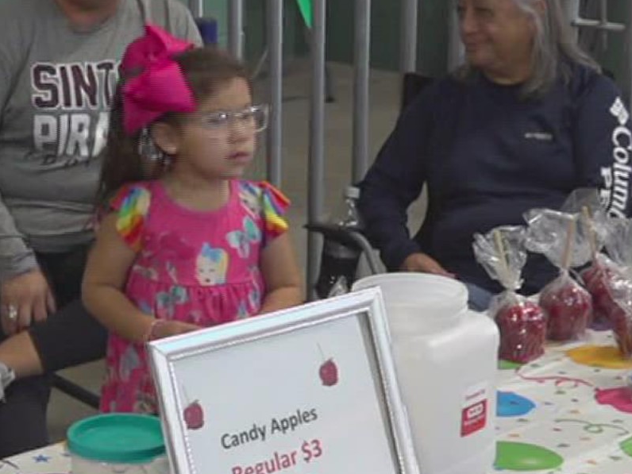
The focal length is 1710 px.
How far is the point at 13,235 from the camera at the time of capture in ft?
10.2

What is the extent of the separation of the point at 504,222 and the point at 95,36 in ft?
2.84

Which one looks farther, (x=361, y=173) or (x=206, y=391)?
(x=361, y=173)

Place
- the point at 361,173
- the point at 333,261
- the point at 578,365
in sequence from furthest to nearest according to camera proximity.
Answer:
1. the point at 361,173
2. the point at 333,261
3. the point at 578,365

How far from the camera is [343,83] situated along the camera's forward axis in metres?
7.85

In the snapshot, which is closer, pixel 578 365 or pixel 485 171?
pixel 578 365

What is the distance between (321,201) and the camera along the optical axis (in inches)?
157

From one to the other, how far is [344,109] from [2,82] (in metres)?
4.22

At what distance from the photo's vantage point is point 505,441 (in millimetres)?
1819

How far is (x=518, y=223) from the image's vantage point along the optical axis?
3007 millimetres

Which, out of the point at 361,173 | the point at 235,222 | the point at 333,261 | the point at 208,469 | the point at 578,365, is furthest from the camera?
the point at 361,173

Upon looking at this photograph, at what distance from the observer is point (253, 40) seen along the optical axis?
313 inches

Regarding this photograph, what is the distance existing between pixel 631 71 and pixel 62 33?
3.66 ft

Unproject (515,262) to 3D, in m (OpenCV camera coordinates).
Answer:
(0.25, 0.03, 2.15)

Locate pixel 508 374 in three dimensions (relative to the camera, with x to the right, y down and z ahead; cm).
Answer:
(23, 16, 204)

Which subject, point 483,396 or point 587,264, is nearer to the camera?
point 483,396

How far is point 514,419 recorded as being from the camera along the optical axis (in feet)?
6.20

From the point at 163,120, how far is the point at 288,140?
168 inches

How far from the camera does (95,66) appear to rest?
3243 mm

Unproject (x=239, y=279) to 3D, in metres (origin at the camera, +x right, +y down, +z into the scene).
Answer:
(-0.12, 0.06, 2.59)

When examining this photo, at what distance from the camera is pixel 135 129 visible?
8.14ft

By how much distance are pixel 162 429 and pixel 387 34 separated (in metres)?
6.78

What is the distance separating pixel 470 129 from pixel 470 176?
0.09 m
